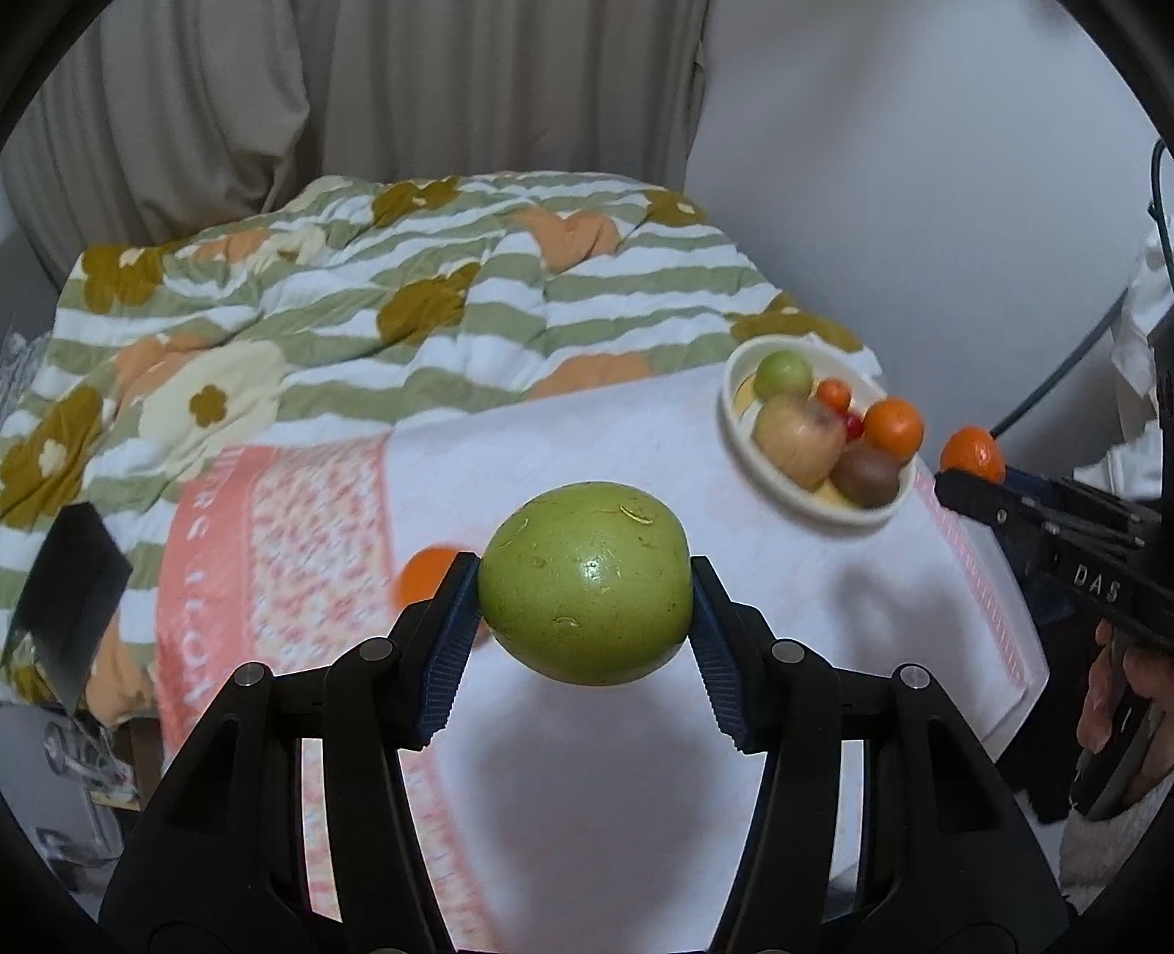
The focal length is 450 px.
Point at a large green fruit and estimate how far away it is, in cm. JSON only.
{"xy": [585, 581], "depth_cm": 9.2}
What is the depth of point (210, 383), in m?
0.51
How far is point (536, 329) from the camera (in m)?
0.66
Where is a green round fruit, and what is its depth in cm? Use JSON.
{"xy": [784, 372], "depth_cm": 35.4}
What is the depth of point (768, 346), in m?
0.40
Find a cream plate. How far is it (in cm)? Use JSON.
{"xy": [829, 362], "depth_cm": 40.5}
